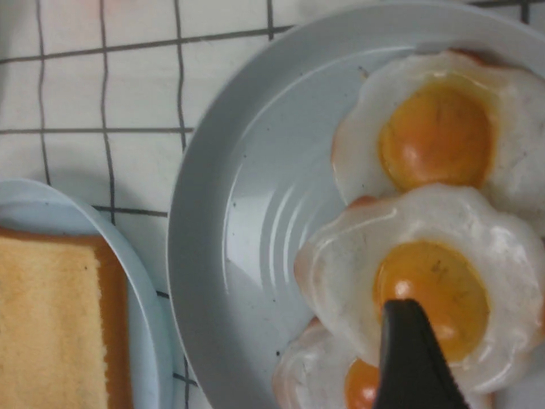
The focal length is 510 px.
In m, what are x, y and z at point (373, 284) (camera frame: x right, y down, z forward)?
(0.036, 0.028, 0.182)

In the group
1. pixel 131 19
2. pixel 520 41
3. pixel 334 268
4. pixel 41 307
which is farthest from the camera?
pixel 41 307

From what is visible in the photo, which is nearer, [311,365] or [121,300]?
[311,365]

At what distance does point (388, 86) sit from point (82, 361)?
7.91 inches

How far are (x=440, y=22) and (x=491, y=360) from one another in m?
0.110

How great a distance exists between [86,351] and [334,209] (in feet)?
0.494

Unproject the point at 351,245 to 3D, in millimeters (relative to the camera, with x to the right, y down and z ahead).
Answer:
(28, 15, 183)

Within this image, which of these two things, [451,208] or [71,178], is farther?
[71,178]

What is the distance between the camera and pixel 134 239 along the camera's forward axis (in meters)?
0.263

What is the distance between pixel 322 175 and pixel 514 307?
0.084 meters

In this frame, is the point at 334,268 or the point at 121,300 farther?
the point at 121,300

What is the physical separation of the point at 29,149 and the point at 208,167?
136 millimetres

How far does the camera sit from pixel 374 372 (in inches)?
7.41

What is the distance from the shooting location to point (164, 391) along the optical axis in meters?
0.242

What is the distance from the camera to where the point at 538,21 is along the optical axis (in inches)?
6.50

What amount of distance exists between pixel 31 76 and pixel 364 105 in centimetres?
20.0

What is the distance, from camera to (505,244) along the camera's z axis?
0.155 meters

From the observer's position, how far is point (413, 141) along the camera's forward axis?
175 mm

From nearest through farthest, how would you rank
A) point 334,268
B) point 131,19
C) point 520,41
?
point 520,41 → point 334,268 → point 131,19

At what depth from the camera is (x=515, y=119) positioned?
0.161 m

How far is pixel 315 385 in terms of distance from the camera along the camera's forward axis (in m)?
0.205

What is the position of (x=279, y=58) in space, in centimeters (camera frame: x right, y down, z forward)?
(0.3, -5.5, 19.6)

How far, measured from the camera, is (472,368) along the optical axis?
16.6cm
